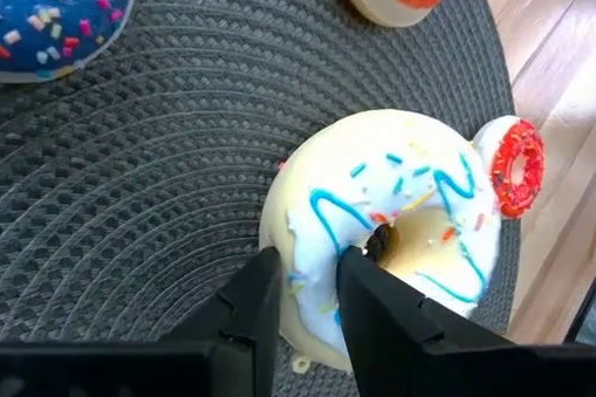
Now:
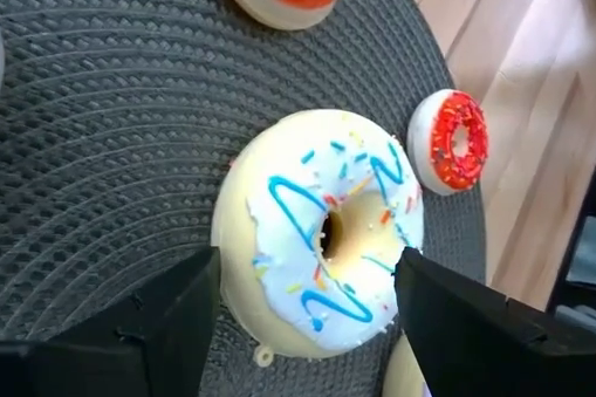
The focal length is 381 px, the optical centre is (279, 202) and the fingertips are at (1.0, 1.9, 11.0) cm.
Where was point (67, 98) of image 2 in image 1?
[174, 50]
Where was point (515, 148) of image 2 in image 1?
[556, 189]
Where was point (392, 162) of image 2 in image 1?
[462, 174]
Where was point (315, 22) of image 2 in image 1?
[410, 23]
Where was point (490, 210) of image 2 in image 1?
[524, 245]
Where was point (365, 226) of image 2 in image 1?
[425, 241]
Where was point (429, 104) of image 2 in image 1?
[494, 127]
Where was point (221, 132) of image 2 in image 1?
[304, 115]
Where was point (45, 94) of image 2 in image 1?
[155, 41]
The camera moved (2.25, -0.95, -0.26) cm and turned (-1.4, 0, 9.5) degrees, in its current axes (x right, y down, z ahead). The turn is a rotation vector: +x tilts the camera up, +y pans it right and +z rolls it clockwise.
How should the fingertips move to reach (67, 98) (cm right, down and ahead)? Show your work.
Same point in image 1: (174, 50)
Lens distortion: small
Corrected for the turn = (174, 50) rotated by (1.4, 0, -9.5) degrees = (148, 59)
Parallax in x = 148 - 67 = 81 px
Pixels from centre = 148 - 279 = -131 px
Depth = (focal length × move right - pixels from centre × move ahead) / parallax = (381 × 2.25 - (-131) × (-0.26)) / 81 = (857.25 - 34.06) / 81 = 823.19 / 81 = 10.2 cm
Right of the camera = (x - centre x) × depth / focal length = (67 - 279) × 10.2 / 381 = -5.7 cm
Down from the camera = (y - centre y) × depth / focal length = (98 - 202) × 10.2 / 381 = -2.8 cm
Offset = (right, down, depth) - fingertips = (-5.7, -2.8, 10.2) - (1.0, 1.9, 11.0) = (-6.7, -4.7, -0.8) cm
Between the fingers? no
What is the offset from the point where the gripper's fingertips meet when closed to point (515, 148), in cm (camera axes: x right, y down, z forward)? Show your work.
Same point in image 1: (556, 189)
Lens distortion: small
Corrected for the turn = (556, 189) rotated by (1.4, 0, -9.5) degrees = (550, 134)
Parallax in x = 550 - 515 = 35 px
Pixels from centre = 550 - 279 = 271 px
Depth = (focal length × move right - pixels from centre × move ahead) / parallax = (381 × 2.25 - 271 × (-0.26)) / 35 = (857.25 - (-70.46)) / 35 = 927.71 / 35 = 26.5 cm
Right of the camera ≈ 16.7 cm
Down from the camera ≈ -3.8 cm
Offset = (right, down, depth) - fingertips = (16.7, -3.8, 26.5) - (1.0, 1.9, 11.0) = (15.7, -5.7, 15.5) cm
Between the fingers? no
